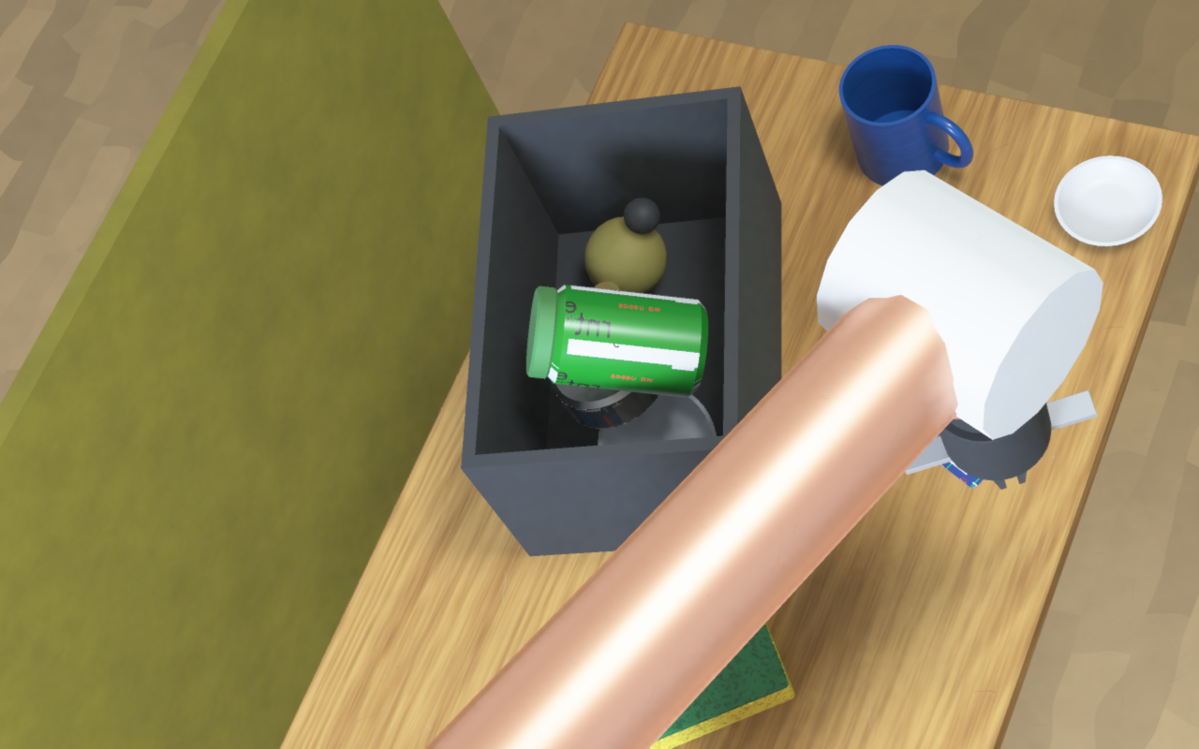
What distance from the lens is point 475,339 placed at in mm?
1485

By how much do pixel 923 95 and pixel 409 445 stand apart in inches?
28.07

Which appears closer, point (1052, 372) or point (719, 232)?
point (1052, 372)

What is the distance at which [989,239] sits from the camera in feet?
3.527

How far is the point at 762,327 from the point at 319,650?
72.1cm

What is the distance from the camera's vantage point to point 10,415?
1.531 metres

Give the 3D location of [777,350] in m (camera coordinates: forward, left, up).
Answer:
(1.590, -0.140, 0.019)

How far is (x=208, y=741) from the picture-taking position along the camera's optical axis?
74.38 inches

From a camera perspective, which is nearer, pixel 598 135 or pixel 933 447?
pixel 933 447

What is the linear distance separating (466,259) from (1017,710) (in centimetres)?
82.6

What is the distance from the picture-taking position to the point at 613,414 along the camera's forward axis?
152.3 centimetres

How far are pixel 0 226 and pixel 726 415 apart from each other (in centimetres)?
194.1

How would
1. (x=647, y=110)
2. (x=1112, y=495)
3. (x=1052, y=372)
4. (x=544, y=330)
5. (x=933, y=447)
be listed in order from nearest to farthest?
1. (x=1052, y=372)
2. (x=933, y=447)
3. (x=544, y=330)
4. (x=647, y=110)
5. (x=1112, y=495)

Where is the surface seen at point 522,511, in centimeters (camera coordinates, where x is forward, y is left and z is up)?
(150.5, 5.7, -10.2)

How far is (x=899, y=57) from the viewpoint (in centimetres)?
160.8

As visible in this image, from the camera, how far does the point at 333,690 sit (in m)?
1.577

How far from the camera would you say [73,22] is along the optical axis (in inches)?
126.17

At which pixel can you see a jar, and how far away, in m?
(617, 340), 1.446 m

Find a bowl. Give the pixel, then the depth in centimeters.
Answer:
(1108,200), 158.8 centimeters
